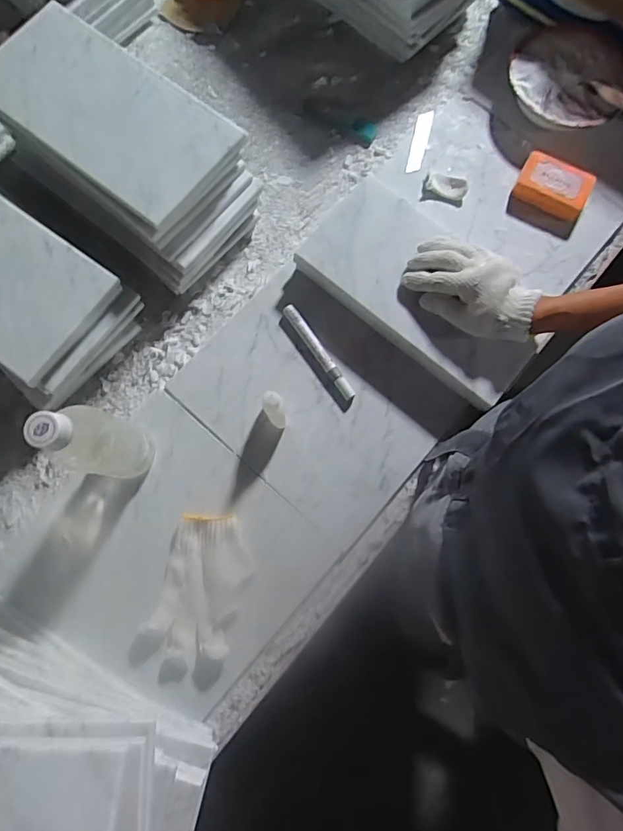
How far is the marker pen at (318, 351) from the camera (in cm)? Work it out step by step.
Edge pixels: (285, 306), (352, 402)
Real size across the line of sight ~ 14.9 cm
Size in pixels = sqrt((352 - 285)**2 + (402 - 306)**2) = 117 px
Focal length ~ 480 px
Depth = focal length * real size / size in pixels = 480 * 14.9 / 117 = 61.1 cm
